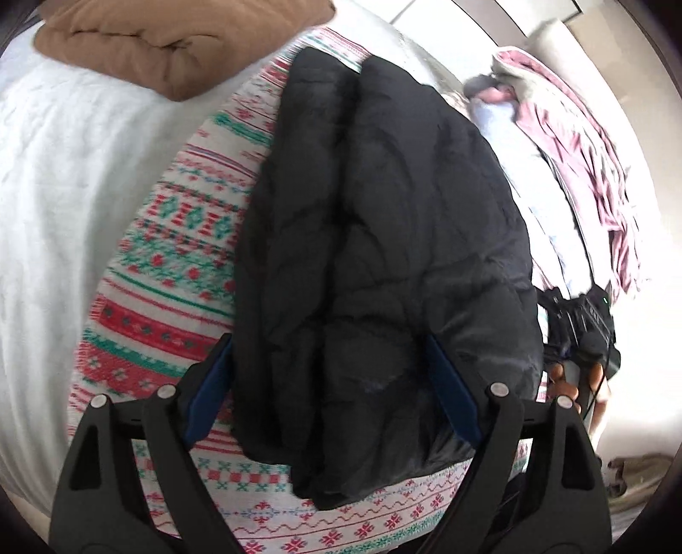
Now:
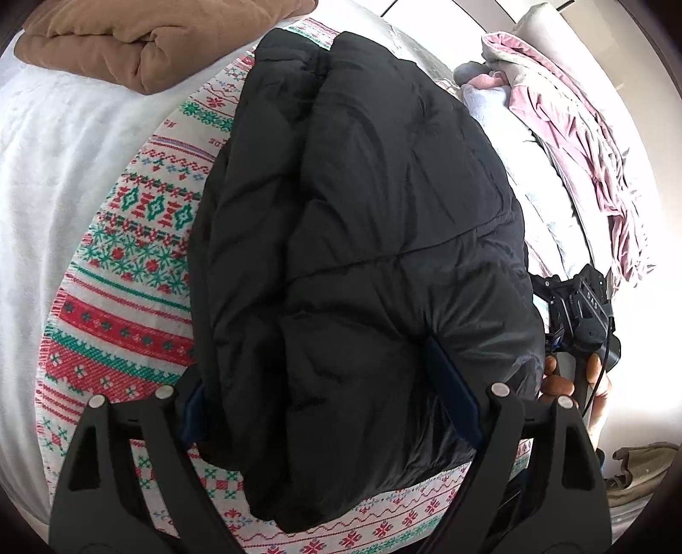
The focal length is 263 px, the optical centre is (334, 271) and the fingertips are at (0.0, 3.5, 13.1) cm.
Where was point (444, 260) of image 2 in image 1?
[458, 278]
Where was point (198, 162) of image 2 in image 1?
[234, 174]
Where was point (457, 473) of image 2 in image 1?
[459, 470]
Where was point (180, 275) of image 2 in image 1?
[221, 283]
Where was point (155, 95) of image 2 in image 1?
[184, 102]
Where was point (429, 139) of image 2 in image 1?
[448, 168]
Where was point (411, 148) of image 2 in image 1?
[434, 177]
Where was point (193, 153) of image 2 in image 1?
[228, 165]
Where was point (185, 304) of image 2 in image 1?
[226, 310]
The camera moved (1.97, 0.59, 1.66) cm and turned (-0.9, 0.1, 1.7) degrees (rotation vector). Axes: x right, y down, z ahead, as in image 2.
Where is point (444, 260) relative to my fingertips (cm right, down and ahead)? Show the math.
In image 1: (458, 278)
Lens distortion: too large to triangulate
Estimated depth ≈ 11.4 cm
Right of the camera ≈ 5.1 cm
Down from the camera ≈ -0.5 cm
Offset = (right, down, depth) - fingertips = (5.1, -0.5, 11.4) - (0.0, 3.5, 13.1) = (5.1, -4.0, -1.7) cm
Would closing now pinch that exact spot? no
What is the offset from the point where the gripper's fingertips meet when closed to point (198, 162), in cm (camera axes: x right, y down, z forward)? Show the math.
In image 1: (234, 174)
Lens distortion: too large to triangulate
Estimated depth ≈ 15.5 cm
Right of the camera ≈ -9.6 cm
Down from the camera ≈ -7.7 cm
Offset = (right, down, depth) - fingertips = (-9.6, -7.7, 15.5) - (0.0, 3.5, 13.1) = (-9.6, -11.2, 2.4) cm
Would closing now pinch that exact spot? no
